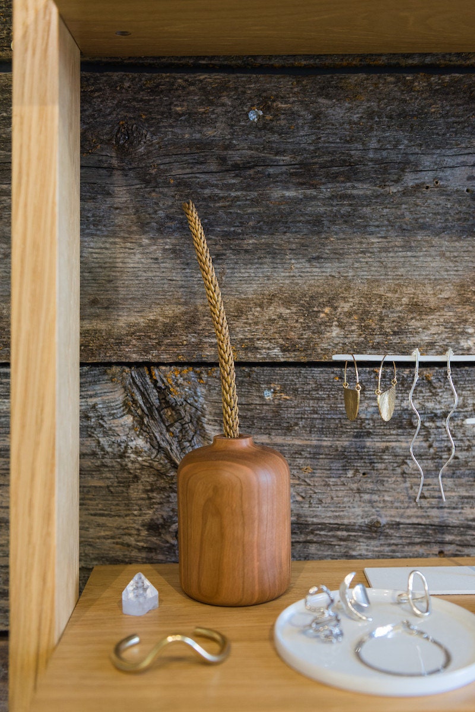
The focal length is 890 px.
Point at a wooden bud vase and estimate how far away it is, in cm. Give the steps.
Location: (233, 522)
Opposite edges: (233, 438), (234, 604)
Apparent size = √((234 - 233)² + (604 - 438)²) = 166 px
Actual size ≈ 10.6 cm
Depth = focal length × actual size / apparent size = 890 × 10.6 / 166 = 56.8 cm
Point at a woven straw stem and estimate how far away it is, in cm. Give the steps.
Location: (217, 323)
Opposite edges: (191, 203), (236, 435)
Apparent size = √((236 - 191)² + (435 - 203)²) = 236 px
Actual size ≈ 15.7 cm
Depth = focal length × actual size / apparent size = 890 × 15.7 / 236 = 59.2 cm
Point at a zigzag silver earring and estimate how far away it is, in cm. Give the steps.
Location: (447, 424)
Opposite edges: (445, 500), (453, 352)
Apparent size = √((453 - 445)² + (500 - 352)²) = 148 px
Actual size ≈ 10.5 cm
Depth = focal length × actual size / apparent size = 890 × 10.5 / 148 = 63.1 cm
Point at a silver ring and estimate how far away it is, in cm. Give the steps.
Location: (354, 599)
Opposite edges: (346, 575), (361, 620)
Apparent size = √((361 - 346)² + (620 - 575)²) = 47 px
Actual size ≈ 3.0 cm
Depth = focal length × actual size / apparent size = 890 × 3.0 / 47 = 56.8 cm
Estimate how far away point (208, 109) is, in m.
0.659
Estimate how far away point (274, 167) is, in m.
0.660
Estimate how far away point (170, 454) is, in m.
0.660
